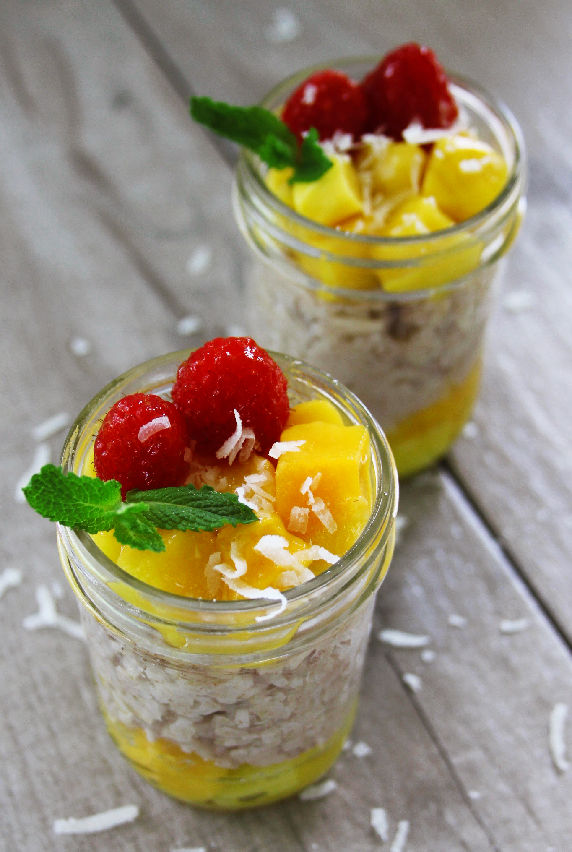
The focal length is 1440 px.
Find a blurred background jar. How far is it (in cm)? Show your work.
Pixel: (383, 283)
Edges: (339, 65), (424, 467)
Size in pixels = √((424 - 339)² + (467 - 65)²) = 411 px
Real size ≈ 10.9 cm
Distance from the camera = focal length × real size / size in pixels = 1440 × 10.9 / 411 = 38.2 cm
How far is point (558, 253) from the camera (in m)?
0.481
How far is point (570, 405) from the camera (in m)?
0.441
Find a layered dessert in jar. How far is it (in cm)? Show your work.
Pixel: (226, 566)
Edges: (216, 342), (233, 809)
Size in pixels = √((233 - 216)² + (809 - 342)²) = 467 px
Real size ≈ 9.8 cm
Distance from the camera = focal length × real size / size in pixels = 1440 × 9.8 / 467 = 30.2 cm
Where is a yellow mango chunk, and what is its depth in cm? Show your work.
Pixel: (327, 482)
Edges: (322, 423), (334, 554)
Size in pixels = √((334 - 322)² + (554 - 423)²) = 132 px
Real size ≈ 2.7 cm
Distance from the camera = focal length × real size / size in pixels = 1440 × 2.7 / 132 = 29.5 cm
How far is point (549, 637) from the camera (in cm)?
39.0
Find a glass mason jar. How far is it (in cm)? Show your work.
Pixel: (232, 652)
Edges: (218, 809), (272, 355)
Size in pixels = √((272 - 218)² + (809 - 355)²) = 457 px
Real size ≈ 9.8 cm
Distance from the camera = focal length × real size / size in pixels = 1440 × 9.8 / 457 = 30.9 cm
